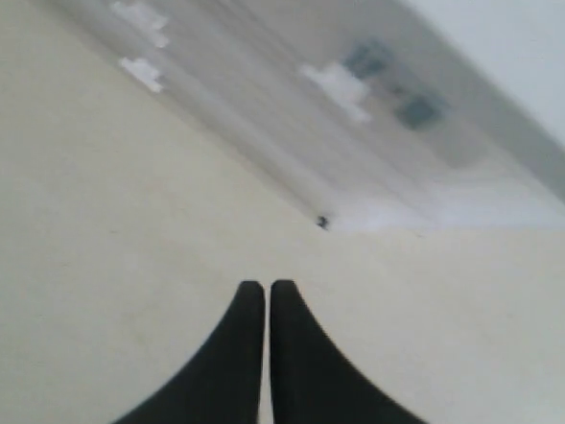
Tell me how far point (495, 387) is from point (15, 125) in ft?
1.290

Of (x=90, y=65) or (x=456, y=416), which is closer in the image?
(x=90, y=65)

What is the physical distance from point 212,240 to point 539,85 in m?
0.244

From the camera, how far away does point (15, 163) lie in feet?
0.989

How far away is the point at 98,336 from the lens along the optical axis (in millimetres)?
310

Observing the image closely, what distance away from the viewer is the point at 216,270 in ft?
1.078

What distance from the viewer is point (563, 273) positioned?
15.53 inches

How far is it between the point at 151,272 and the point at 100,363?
6.4cm

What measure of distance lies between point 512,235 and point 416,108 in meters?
0.256

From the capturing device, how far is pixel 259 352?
0.282 feet

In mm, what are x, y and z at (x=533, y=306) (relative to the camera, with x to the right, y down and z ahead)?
(200, 75, 387)

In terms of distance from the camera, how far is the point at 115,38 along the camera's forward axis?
31.4 cm

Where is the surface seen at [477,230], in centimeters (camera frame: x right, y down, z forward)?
(15.2, 1.4, 37.6)

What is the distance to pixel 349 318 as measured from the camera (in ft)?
1.150

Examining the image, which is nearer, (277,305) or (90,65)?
(277,305)

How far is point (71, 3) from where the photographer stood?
1.010 ft

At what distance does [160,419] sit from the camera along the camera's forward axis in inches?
2.49

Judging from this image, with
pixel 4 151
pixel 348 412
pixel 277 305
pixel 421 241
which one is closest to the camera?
pixel 348 412

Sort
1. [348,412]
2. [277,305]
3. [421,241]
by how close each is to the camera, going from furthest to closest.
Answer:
[421,241]
[277,305]
[348,412]

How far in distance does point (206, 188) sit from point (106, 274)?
0.086 metres

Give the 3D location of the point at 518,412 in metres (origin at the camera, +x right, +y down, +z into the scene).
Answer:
(0.184, 0.156, 0.383)

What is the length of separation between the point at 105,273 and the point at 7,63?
0.150 m

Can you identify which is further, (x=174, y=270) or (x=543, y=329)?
(x=543, y=329)
